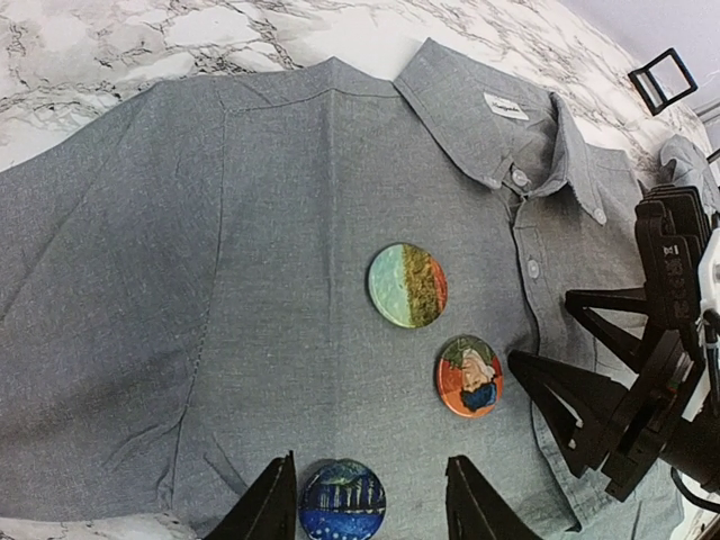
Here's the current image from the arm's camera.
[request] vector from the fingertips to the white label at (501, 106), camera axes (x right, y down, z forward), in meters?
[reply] (0.101, -0.183, 0.163)
